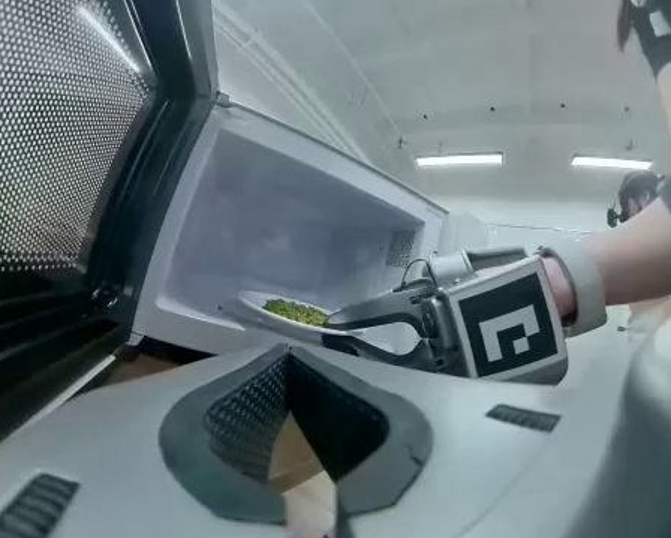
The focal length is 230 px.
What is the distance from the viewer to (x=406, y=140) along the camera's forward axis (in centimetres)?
366.3

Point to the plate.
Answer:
[291, 313]

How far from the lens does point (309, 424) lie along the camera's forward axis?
0.094 meters

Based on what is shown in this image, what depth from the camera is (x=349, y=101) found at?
276.7 cm

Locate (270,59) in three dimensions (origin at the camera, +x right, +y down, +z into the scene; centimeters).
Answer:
(-57.7, -208.4, 160.4)

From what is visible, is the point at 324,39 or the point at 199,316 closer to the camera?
the point at 199,316

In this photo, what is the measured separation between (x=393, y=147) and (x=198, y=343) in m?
4.445

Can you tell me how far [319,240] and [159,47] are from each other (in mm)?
449

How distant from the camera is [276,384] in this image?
95mm

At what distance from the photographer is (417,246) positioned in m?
0.306

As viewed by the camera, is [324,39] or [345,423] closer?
[345,423]

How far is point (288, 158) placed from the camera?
205 mm

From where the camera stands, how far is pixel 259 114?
179 mm

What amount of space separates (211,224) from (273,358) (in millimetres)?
383

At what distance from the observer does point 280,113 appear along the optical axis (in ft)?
7.658

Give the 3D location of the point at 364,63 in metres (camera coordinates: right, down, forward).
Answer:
(0.514, -2.704, 2.318)

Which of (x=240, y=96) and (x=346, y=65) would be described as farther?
(x=346, y=65)

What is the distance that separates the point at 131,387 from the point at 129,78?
13.8 cm
